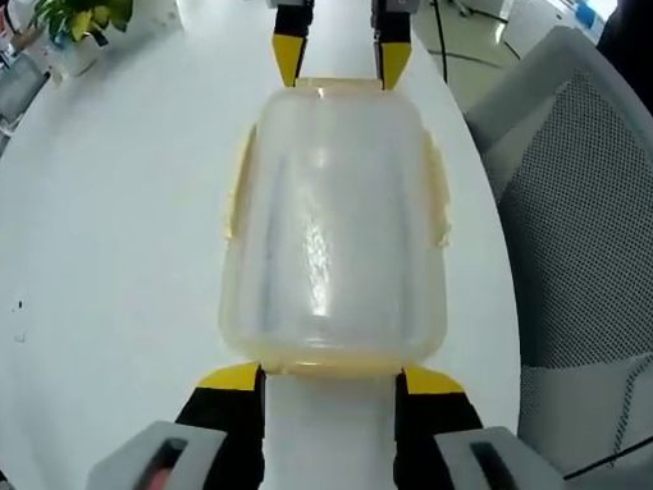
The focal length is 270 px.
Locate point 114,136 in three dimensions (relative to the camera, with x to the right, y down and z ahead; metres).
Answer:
(-0.302, -0.151, 0.274)

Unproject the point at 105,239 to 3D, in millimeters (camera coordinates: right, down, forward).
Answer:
(-238, -4, 220)

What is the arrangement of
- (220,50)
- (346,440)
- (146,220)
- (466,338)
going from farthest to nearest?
(220,50) > (146,220) > (466,338) > (346,440)

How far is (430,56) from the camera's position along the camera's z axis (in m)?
0.297

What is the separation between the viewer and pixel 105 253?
8.45 inches

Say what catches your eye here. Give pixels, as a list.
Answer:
- clear plastic container (334, 232)
- grey mesh office chair (593, 219)
- white table (94, 245)
- end latch (332, 367)

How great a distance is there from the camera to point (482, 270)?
0.197 m

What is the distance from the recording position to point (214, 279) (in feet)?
0.665

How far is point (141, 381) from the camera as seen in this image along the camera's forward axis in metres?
0.174

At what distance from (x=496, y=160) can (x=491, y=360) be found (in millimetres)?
209

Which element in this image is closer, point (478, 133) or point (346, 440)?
point (346, 440)

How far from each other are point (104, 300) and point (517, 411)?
0.394m

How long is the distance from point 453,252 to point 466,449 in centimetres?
17.6

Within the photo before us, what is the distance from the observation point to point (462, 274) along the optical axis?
197mm

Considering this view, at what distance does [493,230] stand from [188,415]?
0.248 meters

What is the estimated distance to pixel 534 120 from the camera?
0.188 metres

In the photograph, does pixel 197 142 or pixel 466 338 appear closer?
pixel 466 338

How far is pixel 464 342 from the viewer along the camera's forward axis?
17.9cm
